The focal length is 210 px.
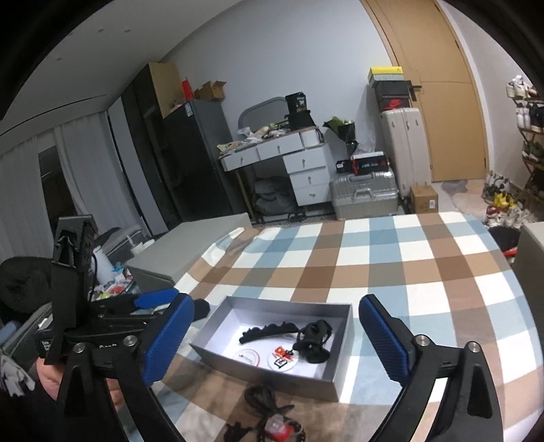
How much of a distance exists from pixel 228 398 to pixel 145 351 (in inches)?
8.31

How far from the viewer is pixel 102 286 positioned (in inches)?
33.38

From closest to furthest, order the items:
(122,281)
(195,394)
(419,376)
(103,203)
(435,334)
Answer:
(419,376), (435,334), (195,394), (122,281), (103,203)

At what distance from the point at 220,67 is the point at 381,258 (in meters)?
2.55

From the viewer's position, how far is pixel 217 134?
193.6 centimetres

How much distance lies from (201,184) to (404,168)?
191.4cm

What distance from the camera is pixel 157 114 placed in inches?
74.59

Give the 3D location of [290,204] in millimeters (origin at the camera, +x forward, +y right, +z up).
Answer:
(1943, 123, 294)

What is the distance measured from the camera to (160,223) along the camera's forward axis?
2747 millimetres

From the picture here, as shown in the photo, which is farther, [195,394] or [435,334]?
[195,394]

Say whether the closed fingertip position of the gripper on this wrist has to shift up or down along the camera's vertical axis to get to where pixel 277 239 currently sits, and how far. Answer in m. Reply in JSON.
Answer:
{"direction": "up", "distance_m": 0.029}

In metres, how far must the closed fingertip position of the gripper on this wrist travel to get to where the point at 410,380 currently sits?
0.09

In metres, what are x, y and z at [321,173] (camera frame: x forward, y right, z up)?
(1.615, 0.352, 0.503)

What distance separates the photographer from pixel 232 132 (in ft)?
7.01

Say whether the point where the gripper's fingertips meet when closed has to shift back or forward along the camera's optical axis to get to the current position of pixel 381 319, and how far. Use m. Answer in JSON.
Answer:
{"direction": "back", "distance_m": 0.046}

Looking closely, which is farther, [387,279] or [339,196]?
[339,196]

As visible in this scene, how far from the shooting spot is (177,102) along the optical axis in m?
1.91

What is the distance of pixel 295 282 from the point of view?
38.2 centimetres

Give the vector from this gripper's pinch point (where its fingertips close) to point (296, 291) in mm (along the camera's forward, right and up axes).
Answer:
(231, 32, -60)

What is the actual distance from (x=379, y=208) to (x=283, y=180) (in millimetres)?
1038

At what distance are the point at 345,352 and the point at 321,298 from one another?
0.15 meters

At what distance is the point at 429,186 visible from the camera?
47.16 inches

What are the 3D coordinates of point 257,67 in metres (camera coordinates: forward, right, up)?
(1.650, -0.210, 1.759)

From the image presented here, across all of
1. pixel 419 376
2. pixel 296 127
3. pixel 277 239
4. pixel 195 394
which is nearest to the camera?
pixel 419 376

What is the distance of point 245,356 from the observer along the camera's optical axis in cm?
25.6

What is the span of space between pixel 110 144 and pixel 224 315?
3.59 m

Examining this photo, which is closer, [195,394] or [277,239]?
[195,394]
